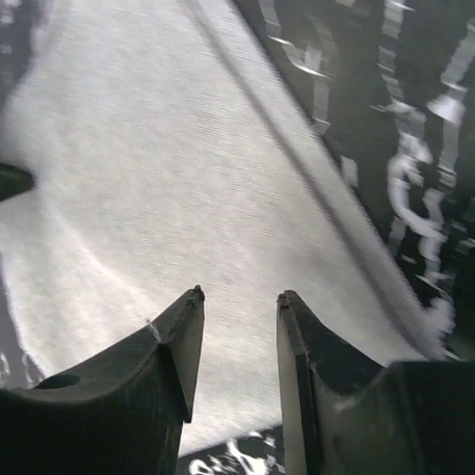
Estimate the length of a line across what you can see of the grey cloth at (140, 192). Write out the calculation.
Physical size ≈ 25.8 cm
Edge pixels: (42, 31), (279, 419)
Size in the image = √((279 - 42)² + (419 - 31)²) = 455 px
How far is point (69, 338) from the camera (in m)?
0.342
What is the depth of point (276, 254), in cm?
19.3
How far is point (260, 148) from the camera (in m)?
0.185
